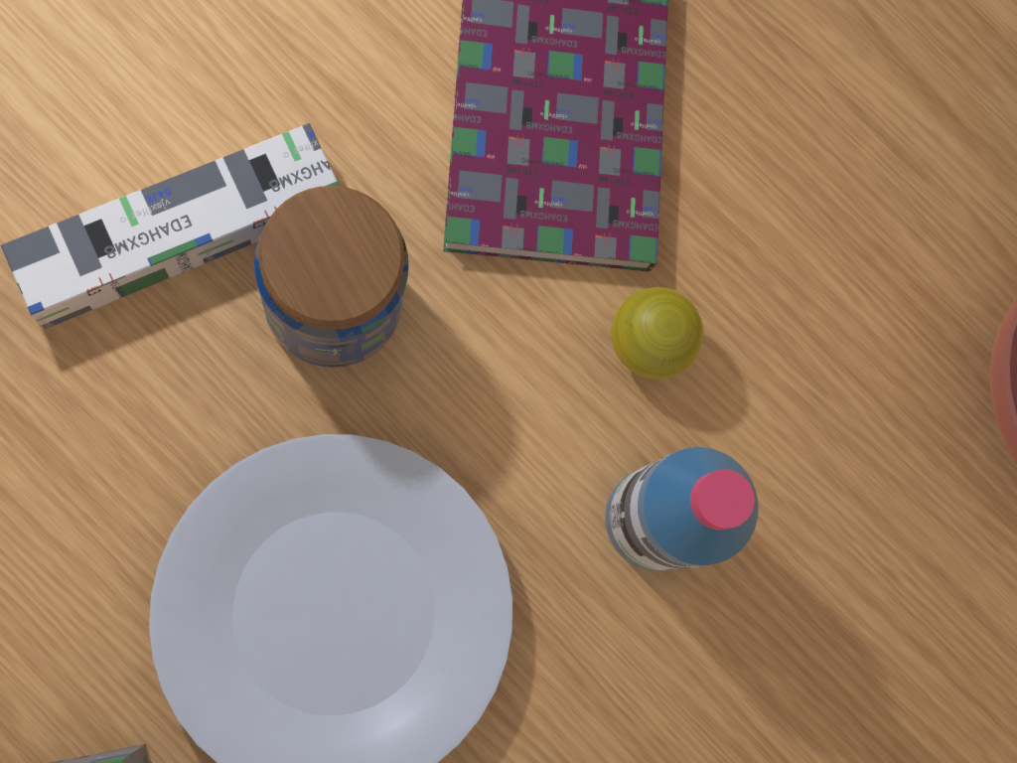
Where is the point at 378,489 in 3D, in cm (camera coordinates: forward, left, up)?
(74.6, 7.8, -6.5)

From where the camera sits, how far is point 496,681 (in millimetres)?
723

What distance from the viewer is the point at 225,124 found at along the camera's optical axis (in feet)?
2.577

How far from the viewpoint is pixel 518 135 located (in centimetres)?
78.9

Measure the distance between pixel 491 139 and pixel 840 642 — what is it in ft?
1.260

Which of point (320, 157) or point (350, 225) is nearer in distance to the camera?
point (350, 225)

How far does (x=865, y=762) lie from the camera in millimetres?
766

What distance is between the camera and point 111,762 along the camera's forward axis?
0.640m

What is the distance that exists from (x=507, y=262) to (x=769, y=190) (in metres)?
0.184

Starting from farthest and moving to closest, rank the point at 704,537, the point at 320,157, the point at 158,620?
the point at 320,157, the point at 158,620, the point at 704,537

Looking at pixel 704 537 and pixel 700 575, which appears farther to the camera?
pixel 700 575

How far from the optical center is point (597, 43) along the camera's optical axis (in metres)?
0.807

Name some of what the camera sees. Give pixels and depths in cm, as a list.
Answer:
- ball (656, 333): 74.0 cm
- plate (331, 608): 73.7 cm

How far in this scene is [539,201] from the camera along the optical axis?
2.567 feet

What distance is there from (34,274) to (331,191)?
0.186 metres

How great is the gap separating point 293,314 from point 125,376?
14.9 centimetres

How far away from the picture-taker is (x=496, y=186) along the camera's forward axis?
2.561ft

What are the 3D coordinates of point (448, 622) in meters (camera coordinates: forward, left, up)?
(0.741, 0.036, -0.143)
